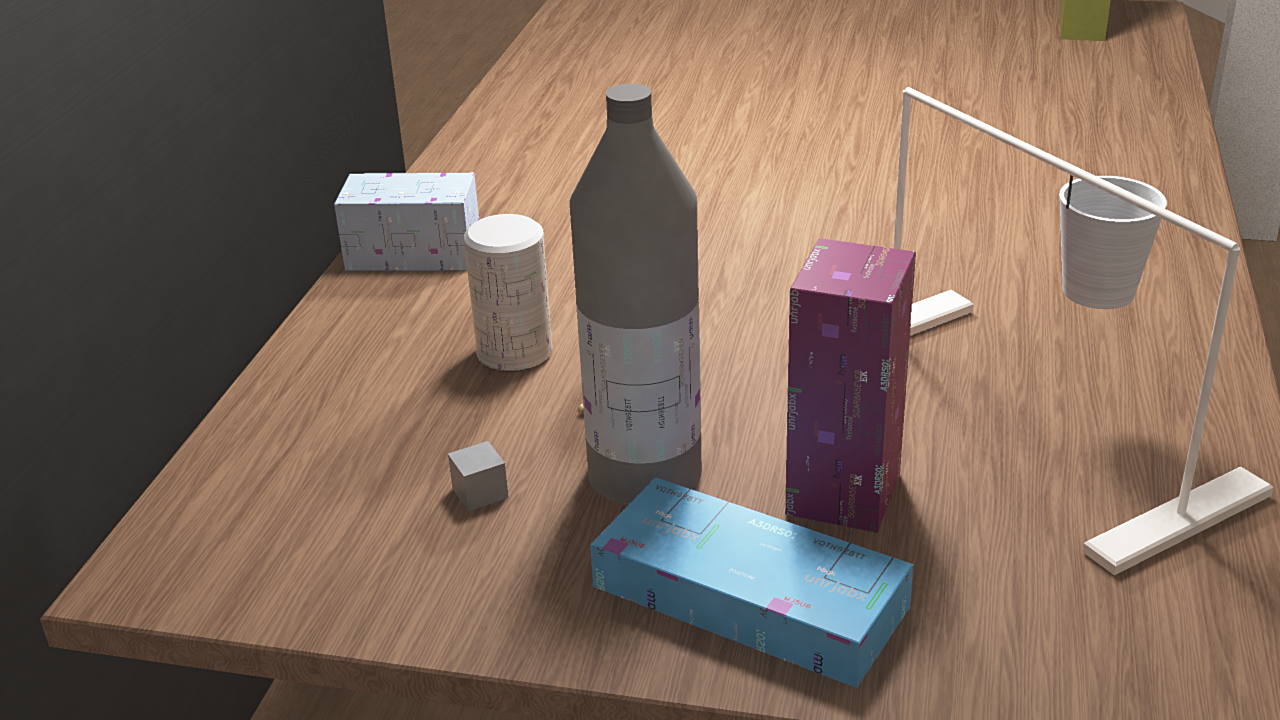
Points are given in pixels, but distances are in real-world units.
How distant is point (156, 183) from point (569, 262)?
54.3 cm

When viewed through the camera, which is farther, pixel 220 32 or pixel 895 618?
pixel 220 32

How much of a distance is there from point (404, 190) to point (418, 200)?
0.03m

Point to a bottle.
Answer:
(637,306)

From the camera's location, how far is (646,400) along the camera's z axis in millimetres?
1053

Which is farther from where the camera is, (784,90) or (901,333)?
(784,90)

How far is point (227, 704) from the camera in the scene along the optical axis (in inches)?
76.84

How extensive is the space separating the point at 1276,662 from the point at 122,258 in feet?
3.99

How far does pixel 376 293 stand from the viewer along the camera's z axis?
139.1 centimetres

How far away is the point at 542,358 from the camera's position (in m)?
1.27

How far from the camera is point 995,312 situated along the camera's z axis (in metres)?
1.32

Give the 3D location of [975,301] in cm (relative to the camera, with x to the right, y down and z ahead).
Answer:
(30.4, -5.3, 133.9)

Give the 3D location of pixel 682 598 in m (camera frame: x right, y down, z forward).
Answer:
(0.028, 0.159, 0.985)

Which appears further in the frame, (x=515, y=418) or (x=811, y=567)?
(x=515, y=418)

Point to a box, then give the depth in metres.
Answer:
(406,221), 1.397 metres

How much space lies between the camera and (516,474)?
1.14 metres

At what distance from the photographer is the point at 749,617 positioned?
0.96m

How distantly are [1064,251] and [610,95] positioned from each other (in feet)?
1.20

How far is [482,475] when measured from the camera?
109.7 cm
